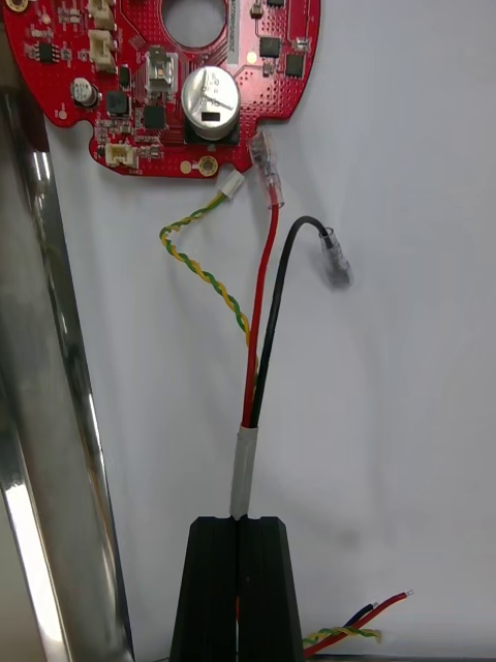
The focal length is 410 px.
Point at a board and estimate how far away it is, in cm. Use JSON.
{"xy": [133, 62], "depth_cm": 11.9}
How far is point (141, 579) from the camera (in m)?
0.177
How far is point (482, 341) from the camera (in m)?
0.139
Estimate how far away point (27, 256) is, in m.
0.133
